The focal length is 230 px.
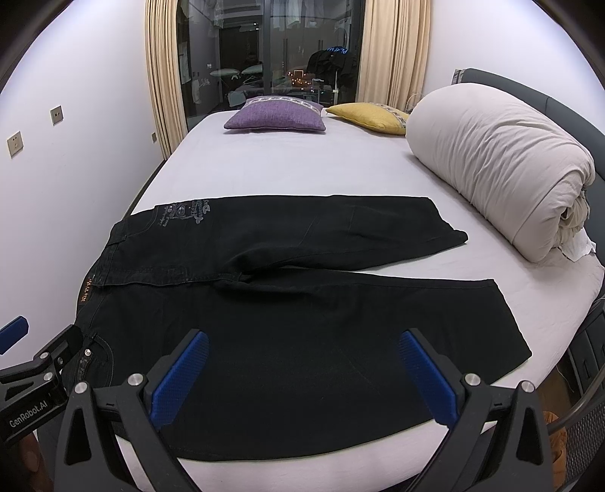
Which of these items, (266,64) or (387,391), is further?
(266,64)

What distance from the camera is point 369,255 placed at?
1.112 feet

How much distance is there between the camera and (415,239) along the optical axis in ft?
1.22

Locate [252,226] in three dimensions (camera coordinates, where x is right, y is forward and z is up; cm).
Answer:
(-7.6, 36.3, 5.6)

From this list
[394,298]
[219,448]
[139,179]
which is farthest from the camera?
[139,179]

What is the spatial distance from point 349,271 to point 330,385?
0.16m

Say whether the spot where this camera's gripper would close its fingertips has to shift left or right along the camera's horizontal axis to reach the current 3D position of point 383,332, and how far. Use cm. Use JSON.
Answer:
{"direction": "right", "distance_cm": 9.6}

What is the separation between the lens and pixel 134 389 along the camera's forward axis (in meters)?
0.05

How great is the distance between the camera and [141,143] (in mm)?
1636

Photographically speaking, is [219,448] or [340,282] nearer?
[219,448]

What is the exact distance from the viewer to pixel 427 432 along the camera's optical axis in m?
0.18

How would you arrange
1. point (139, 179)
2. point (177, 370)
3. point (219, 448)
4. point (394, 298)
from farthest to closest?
point (139, 179), point (394, 298), point (219, 448), point (177, 370)

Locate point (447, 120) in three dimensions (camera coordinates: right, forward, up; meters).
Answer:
(0.389, 0.443, 0.372)

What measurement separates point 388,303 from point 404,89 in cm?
373.1

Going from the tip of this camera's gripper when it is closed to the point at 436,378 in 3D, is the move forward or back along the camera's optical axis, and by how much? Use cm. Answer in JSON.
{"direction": "back", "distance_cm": 5.9}

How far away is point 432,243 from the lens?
372 mm

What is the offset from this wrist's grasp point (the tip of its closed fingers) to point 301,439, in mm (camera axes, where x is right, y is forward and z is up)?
(0, 45, -131)

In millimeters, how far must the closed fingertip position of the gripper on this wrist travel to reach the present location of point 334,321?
139

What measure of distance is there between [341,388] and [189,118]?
10.528 ft

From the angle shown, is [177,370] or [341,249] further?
[341,249]

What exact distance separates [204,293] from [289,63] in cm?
331.7

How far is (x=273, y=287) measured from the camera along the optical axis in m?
0.28

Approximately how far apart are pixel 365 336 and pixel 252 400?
0.464 ft

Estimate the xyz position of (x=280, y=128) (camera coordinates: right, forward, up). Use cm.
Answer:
(-7.2, 74.9, 48.4)

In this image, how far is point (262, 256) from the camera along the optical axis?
30.1 centimetres

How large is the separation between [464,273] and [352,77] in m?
3.06

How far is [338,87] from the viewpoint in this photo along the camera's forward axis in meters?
2.30
